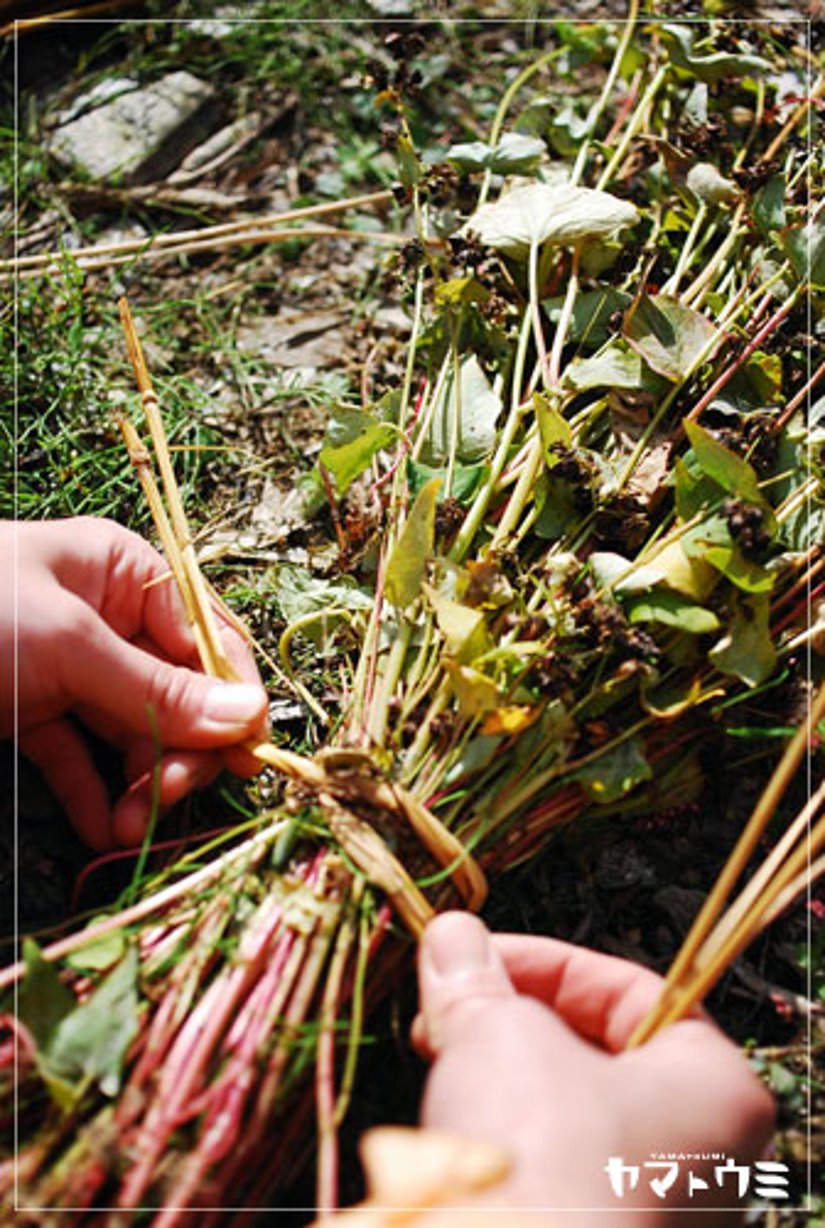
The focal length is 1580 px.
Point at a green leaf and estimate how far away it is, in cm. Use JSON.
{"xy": [548, 217], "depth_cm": 62.8}
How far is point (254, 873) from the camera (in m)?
0.540
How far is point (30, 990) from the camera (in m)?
0.505
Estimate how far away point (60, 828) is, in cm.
58.2
